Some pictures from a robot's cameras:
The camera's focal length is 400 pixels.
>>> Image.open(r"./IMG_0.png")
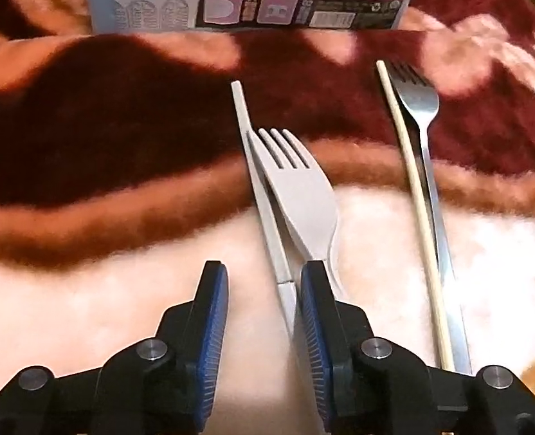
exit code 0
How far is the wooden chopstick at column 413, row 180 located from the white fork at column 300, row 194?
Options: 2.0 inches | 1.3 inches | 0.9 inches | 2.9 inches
2.0 inches

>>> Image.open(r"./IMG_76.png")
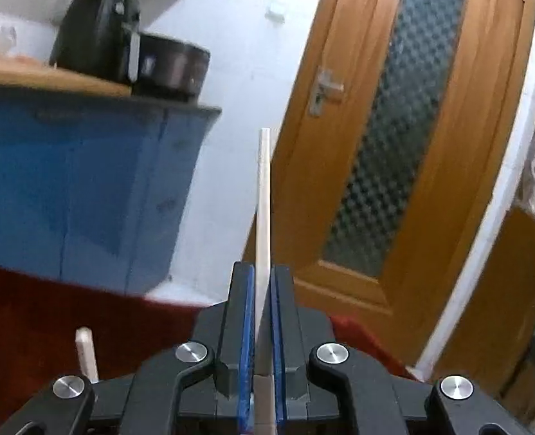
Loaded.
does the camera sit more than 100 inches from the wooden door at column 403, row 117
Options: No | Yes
No

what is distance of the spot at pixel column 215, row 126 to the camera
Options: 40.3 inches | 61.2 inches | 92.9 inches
61.2 inches

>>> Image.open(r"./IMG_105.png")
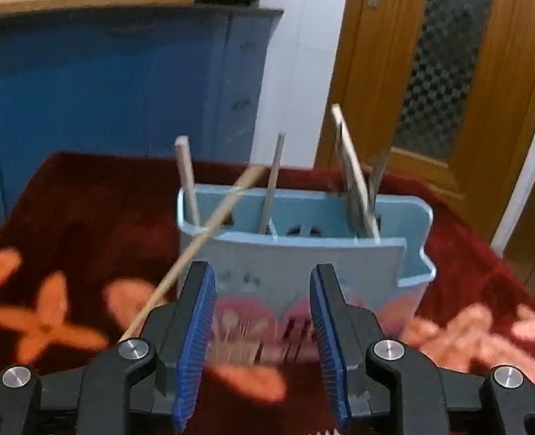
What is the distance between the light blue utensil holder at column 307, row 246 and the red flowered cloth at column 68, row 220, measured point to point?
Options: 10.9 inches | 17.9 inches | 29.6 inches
10.9 inches

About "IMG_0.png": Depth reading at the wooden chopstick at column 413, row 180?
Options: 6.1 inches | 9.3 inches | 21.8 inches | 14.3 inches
6.1 inches

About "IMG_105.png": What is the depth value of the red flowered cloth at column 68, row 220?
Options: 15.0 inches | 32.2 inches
15.0 inches

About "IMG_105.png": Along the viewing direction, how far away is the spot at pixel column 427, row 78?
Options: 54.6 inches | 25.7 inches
54.6 inches

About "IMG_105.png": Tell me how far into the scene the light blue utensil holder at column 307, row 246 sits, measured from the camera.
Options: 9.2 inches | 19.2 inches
9.2 inches

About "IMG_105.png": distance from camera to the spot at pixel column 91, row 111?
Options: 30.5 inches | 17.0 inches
30.5 inches

